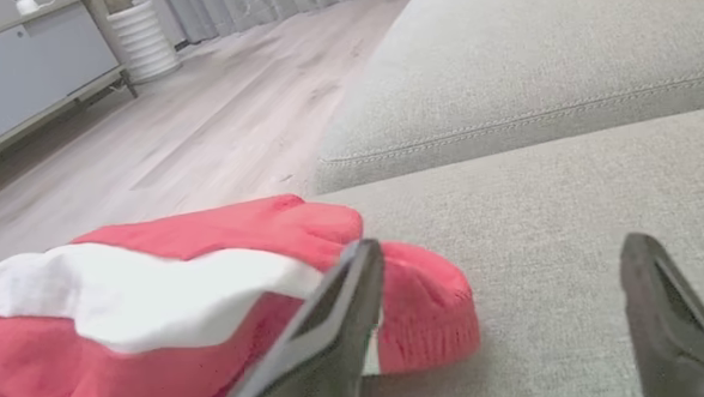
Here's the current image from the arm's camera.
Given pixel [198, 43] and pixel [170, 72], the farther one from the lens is pixel [198, 43].
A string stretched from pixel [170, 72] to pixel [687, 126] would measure three hundred forty centimetres.
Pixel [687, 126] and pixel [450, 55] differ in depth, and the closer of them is pixel [687, 126].
